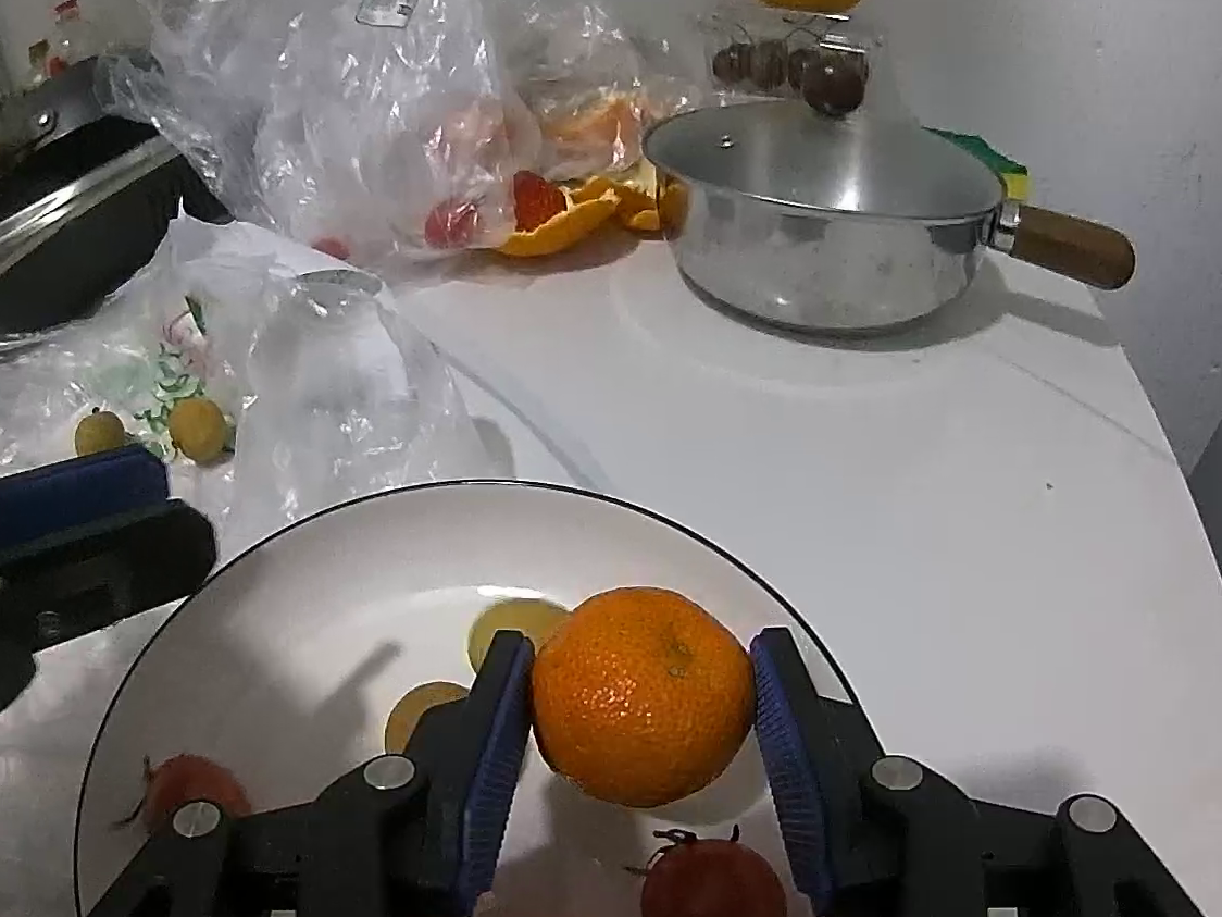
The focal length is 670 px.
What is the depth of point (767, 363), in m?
0.26
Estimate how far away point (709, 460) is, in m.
0.22
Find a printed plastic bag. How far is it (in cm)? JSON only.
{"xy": [327, 79], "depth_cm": 27.1}
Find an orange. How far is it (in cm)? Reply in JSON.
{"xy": [641, 689], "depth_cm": 9.6}
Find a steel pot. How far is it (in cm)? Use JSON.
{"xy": [859, 222], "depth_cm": 21.9}
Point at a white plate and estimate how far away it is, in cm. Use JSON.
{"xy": [279, 673], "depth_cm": 14.8}
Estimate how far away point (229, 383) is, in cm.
22.5
